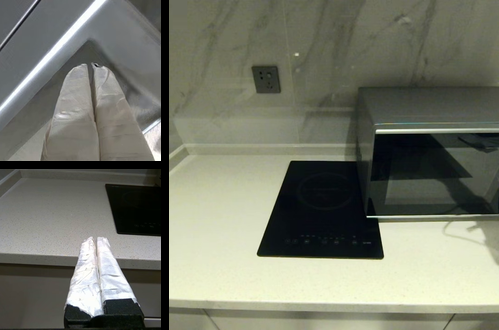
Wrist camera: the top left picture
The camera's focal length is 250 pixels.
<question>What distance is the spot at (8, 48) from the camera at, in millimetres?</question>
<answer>approximately 124mm</answer>
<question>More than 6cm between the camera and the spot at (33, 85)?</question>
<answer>yes</answer>
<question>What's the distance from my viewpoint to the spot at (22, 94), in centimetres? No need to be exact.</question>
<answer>approximately 12cm</answer>
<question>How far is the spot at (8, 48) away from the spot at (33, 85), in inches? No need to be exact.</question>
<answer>approximately 1in</answer>
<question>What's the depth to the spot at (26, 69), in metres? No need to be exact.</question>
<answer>approximately 0.12m</answer>
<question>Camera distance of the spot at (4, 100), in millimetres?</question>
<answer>approximately 127mm</answer>
